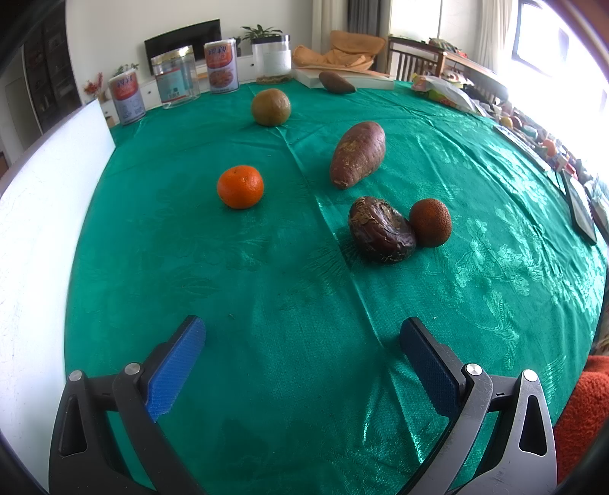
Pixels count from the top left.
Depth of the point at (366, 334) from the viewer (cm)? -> 11.1
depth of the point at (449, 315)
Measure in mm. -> 114
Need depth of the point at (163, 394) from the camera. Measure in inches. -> 2.5
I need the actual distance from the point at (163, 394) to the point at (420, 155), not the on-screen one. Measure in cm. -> 28.7
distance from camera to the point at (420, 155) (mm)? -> 220
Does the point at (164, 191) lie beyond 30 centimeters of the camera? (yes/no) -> No
